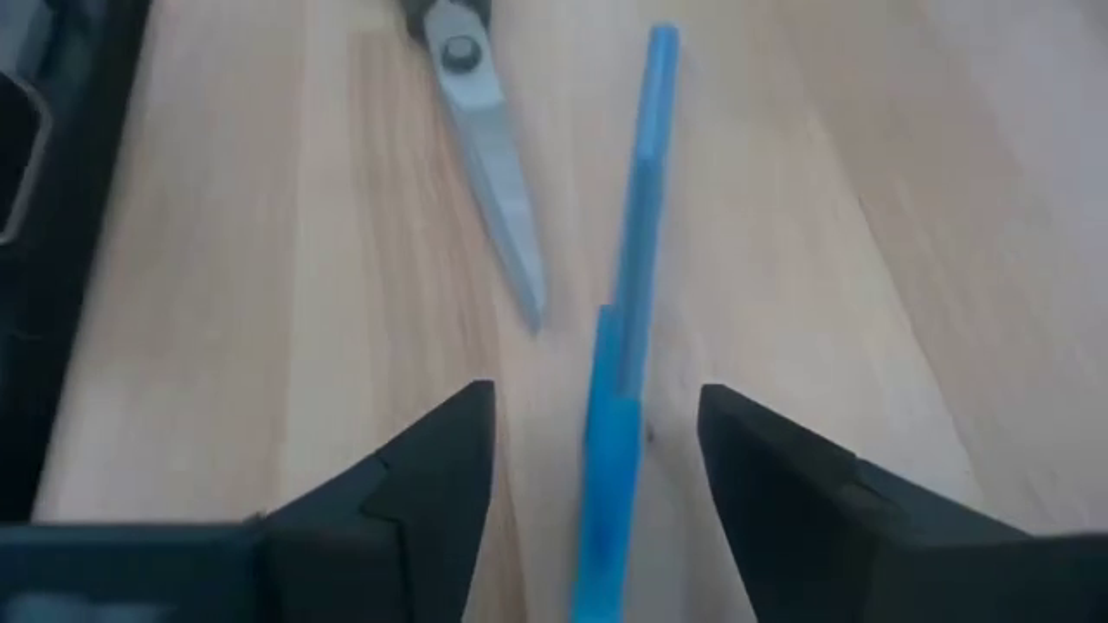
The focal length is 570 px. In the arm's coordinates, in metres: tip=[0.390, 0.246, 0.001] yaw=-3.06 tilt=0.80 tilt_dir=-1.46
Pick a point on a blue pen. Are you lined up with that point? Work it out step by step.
Blue pen: at (618, 346)
Spot straight below the gripper: (608, 419)
Error right in the image ~ 0.002 m
Error up in the image ~ 0.017 m
Image right, in the arm's axes = (cos(yaw), sin(yaw)) = (cos(-3.06), sin(-3.06)) = (-0.997, -0.082)
Image up, in the arm's axes = (-sin(yaw), cos(yaw)) = (0.082, -0.997)
Move = error right * image right + error up * image up = 0.002 * (-0.997, -0.082) + 0.017 * (0.082, -0.997) = (-0.001, -0.017) m
Goal = tip + move = (0.390, 0.246) + (-0.001, -0.017) = (0.389, 0.229) m
Length of the move = sqrt((-0.001)**2 + (-0.017)**2) = 0.017 m
Lined up (within 0.02 m)? 0.017 < 0.02, so yes
